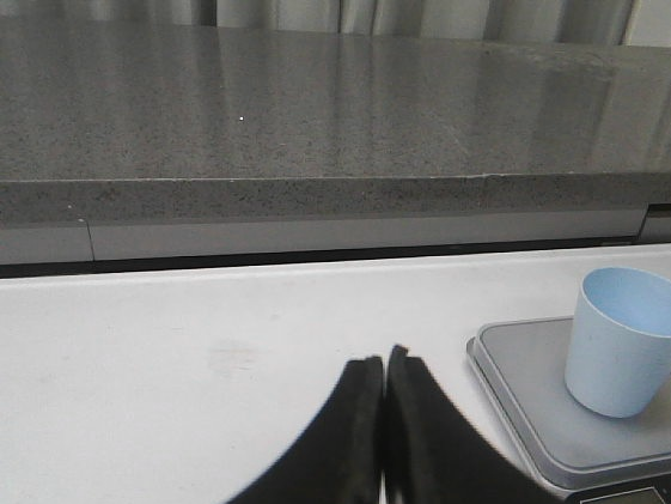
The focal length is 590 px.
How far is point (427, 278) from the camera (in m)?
0.597
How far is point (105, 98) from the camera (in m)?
0.670
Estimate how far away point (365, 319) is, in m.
0.531
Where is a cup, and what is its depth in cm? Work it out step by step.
Location: (612, 352)
Endpoints: (613, 416), (649, 272)
Span in pixels = sqrt((649 - 613)^2 + (416 - 272)^2) = 148 px
Real span: about 10.0 cm
Distance = focal length * real span / span in pixels = 590 * 10.0 / 148 = 39.9 cm
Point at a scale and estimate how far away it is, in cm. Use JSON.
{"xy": [658, 475], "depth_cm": 38.3}
